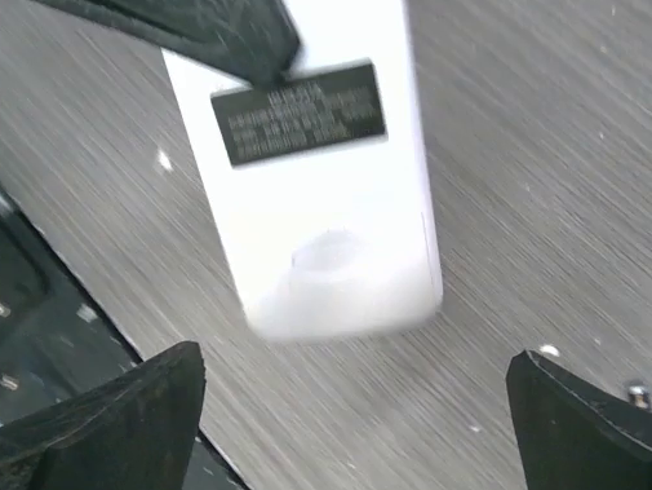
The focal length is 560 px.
Input: Please work out how wide the black label is. (in millimetres) Number only.
Output: 15
Input: What's the distance from my viewpoint to the black label? (in millimetres) Number only.
Output: 122
Input: What is the length of the black label at its widest or tallest, whichever is longer? (in millimetres) Number only.
Output: 36
